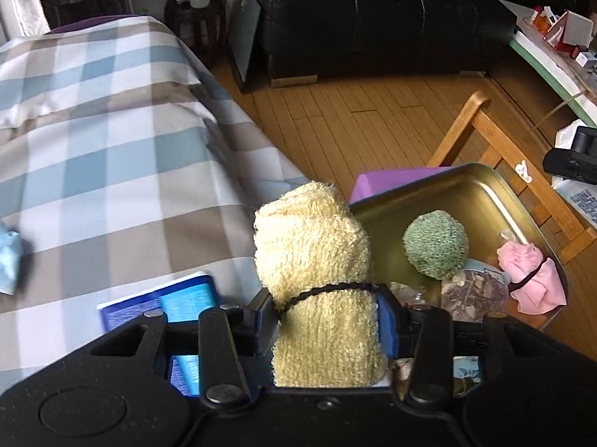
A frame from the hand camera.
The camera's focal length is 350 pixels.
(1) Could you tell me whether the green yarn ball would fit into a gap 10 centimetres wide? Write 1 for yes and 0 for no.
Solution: 1
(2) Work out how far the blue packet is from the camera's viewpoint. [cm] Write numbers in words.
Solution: Twenty-two centimetres.
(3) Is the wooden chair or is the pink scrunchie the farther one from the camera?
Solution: The wooden chair.
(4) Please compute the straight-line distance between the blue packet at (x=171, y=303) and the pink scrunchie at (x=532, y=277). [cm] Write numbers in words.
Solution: Thirty-three centimetres.
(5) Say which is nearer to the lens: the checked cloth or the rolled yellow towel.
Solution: The rolled yellow towel.
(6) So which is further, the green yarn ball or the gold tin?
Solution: The gold tin.
